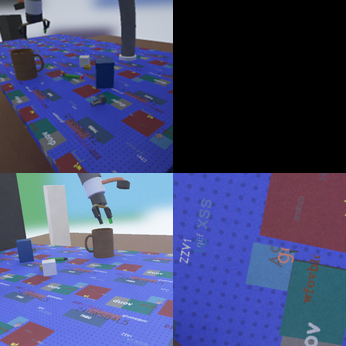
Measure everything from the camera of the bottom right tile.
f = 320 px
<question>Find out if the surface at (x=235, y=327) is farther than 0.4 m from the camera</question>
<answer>No</answer>
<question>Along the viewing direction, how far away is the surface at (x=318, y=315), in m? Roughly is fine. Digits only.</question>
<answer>0.27</answer>
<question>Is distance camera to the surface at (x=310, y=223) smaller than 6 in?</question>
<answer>No</answer>
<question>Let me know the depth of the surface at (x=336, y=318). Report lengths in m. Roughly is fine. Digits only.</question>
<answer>0.27</answer>
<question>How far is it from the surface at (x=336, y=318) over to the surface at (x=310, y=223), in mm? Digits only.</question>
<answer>83</answer>
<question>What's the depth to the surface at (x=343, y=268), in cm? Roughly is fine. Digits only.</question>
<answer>26</answer>
